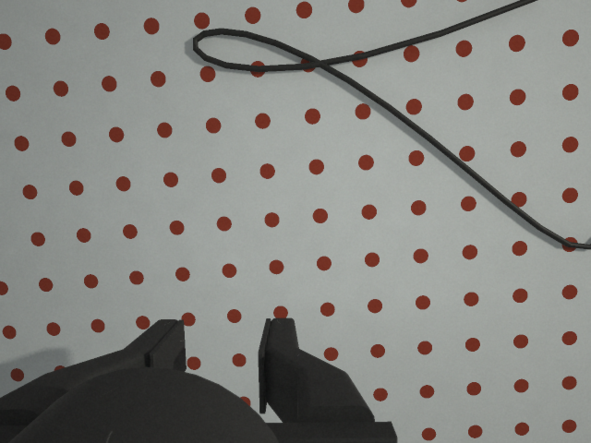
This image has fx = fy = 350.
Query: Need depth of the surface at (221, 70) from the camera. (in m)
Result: 0.190
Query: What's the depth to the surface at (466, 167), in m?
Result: 0.189
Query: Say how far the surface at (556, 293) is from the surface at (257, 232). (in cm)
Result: 17.6
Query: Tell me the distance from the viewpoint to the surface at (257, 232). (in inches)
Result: 7.9
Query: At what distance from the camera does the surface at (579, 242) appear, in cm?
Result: 19.5
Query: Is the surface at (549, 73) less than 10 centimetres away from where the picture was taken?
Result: No
